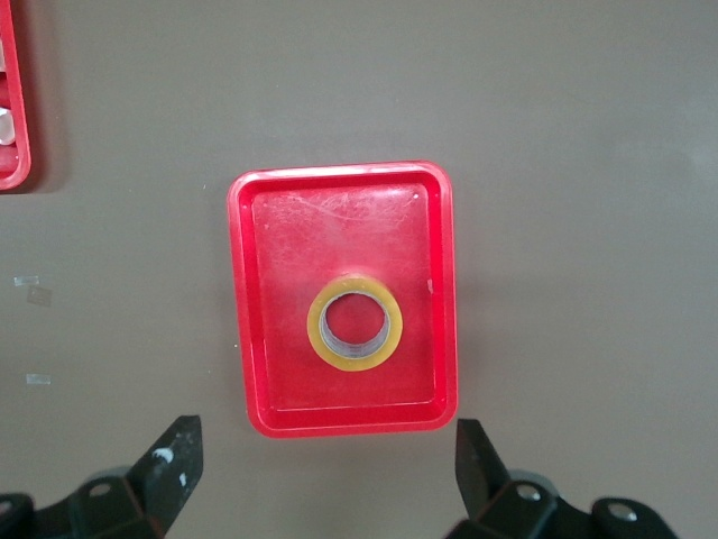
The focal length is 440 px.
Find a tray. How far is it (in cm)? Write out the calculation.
Pixel: (246, 336)
Endpoints: (337, 166), (353, 433)
Apparent size = √((353 − 337)² + (433 − 166)²) = 267 px
Physical size ≈ 33.2 cm
Depth = focal length × physical size / apparent size = 440 × 33.2 / 267 = 54.7 cm
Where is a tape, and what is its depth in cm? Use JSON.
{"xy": [356, 323], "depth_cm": 56.0}
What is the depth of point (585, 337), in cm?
56.0
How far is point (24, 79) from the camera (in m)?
0.512
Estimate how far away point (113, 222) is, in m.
0.544
